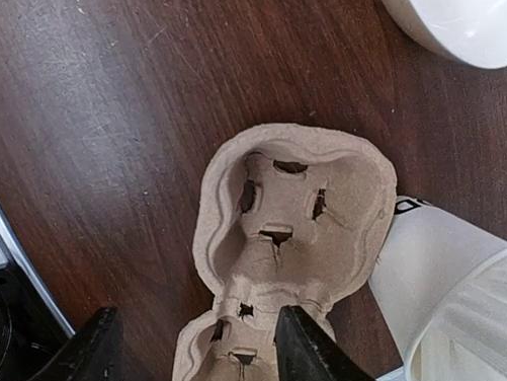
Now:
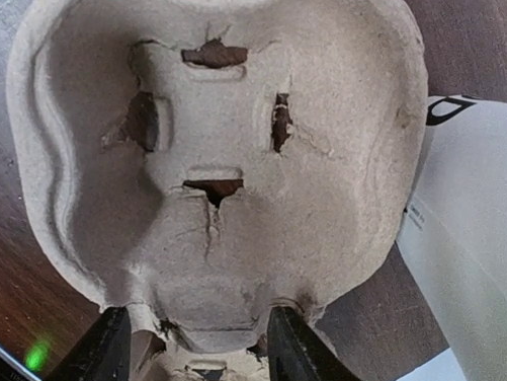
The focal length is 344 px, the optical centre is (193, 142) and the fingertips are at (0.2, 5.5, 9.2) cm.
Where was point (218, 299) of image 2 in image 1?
[282, 295]
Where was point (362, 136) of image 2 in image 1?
[361, 220]
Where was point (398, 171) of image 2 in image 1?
[376, 238]
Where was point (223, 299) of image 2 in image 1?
[284, 295]
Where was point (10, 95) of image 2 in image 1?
[207, 185]
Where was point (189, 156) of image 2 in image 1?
[266, 217]
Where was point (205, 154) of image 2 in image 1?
[275, 217]
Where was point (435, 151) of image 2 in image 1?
[395, 228]
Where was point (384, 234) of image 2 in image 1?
[366, 267]
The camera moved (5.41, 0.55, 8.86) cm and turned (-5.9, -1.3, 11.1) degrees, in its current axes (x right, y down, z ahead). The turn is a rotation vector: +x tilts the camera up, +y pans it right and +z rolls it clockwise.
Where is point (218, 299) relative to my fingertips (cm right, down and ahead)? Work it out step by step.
In image 1: (282, 295)
Lens distortion: too large to triangulate
Estimated depth: about 9.0 cm
Right of the camera: about 0.7 cm
Down from the camera: about 4.4 cm
From the fingertips = (right, down, depth) - fingertips = (0.7, 4.4, 9.0) - (0.2, 5.5, 9.2) = (0.5, -1.1, -0.2) cm
Between the fingers? yes
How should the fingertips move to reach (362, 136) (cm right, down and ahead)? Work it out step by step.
In image 1: (361, 220)
Lens distortion: too large to triangulate
Estimated depth: about 8.0 cm
Right of the camera: about 4.3 cm
Down from the camera: about -0.2 cm
From the fingertips = (right, down, depth) - fingertips = (4.3, -0.2, 8.0) - (0.2, 5.5, 9.2) = (4.1, -5.7, -1.2) cm
Between the fingers? no
